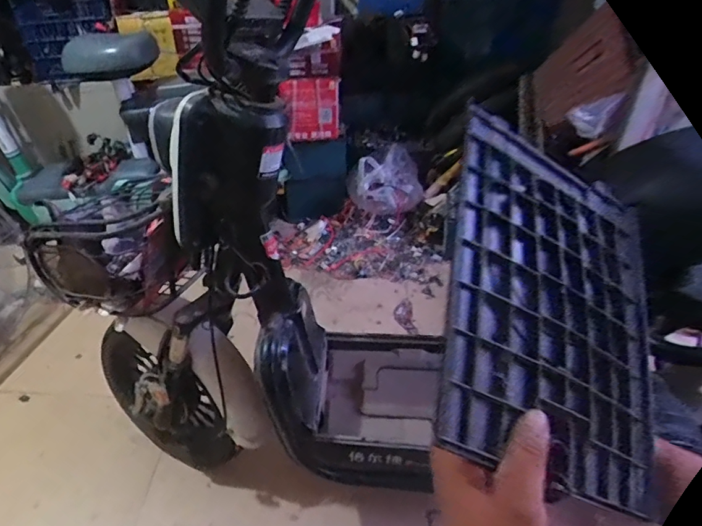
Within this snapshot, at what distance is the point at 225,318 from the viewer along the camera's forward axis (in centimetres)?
83.9

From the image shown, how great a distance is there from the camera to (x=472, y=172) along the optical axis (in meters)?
0.423

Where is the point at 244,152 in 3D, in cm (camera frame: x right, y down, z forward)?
(-13.0, -13.3, 53.6)

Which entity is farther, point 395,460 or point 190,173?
point 395,460

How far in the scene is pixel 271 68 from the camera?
495mm

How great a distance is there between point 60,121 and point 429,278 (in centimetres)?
145.3

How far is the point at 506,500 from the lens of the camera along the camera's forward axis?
1.040ft

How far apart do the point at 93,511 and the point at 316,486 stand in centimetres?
46.4

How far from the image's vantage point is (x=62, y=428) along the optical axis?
1037 mm

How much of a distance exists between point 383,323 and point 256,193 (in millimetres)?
862

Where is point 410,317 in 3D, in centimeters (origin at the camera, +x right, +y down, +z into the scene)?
(17.0, 16.0, 140.5)

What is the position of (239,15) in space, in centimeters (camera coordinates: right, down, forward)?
(-11.2, -24.7, 44.0)

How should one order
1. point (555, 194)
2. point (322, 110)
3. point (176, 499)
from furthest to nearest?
point (322, 110), point (176, 499), point (555, 194)

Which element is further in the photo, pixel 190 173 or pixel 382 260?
pixel 382 260

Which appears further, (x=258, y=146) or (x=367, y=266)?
(x=367, y=266)

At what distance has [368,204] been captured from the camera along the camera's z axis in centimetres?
167.6

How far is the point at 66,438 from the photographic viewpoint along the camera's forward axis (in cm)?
102.0

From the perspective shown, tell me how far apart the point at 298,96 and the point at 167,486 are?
117.6 centimetres

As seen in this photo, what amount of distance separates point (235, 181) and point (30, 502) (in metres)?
0.883

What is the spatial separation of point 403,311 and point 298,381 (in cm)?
69.7

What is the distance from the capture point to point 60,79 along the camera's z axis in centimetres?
147.5

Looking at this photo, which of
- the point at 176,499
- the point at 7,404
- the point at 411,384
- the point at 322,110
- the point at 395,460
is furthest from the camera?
the point at 322,110

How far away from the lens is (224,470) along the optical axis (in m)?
0.960
